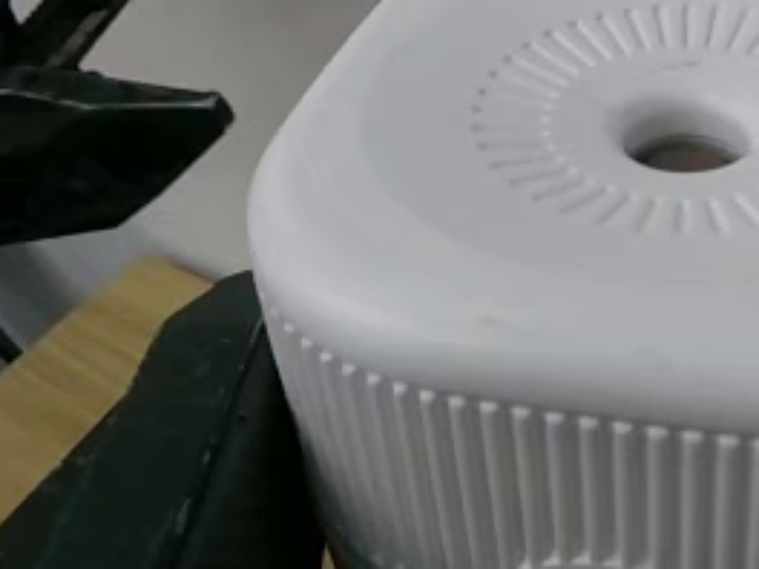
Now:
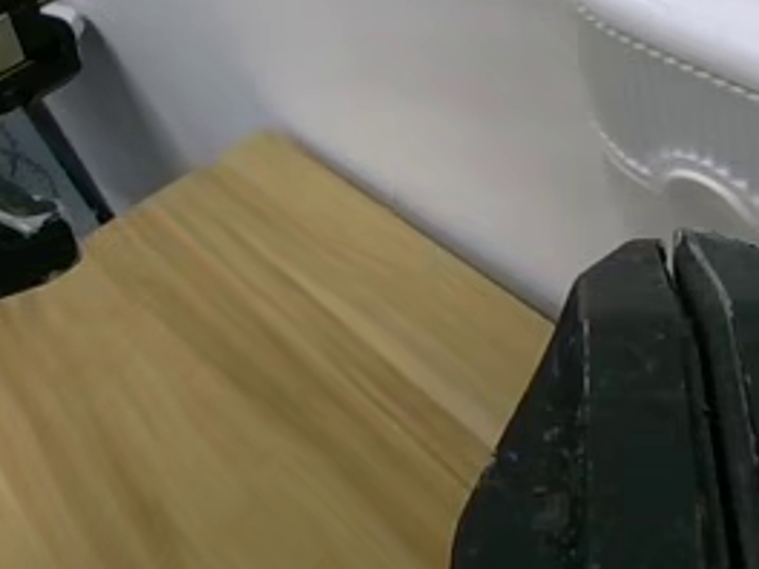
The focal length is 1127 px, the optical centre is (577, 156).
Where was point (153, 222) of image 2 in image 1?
[46, 358]
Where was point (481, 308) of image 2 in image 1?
hidden
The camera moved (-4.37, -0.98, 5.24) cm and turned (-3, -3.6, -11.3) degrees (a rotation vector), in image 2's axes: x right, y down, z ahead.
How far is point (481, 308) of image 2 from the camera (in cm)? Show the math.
Match in image 1: hidden, so can't triangulate
Depth ≈ 44.1 cm
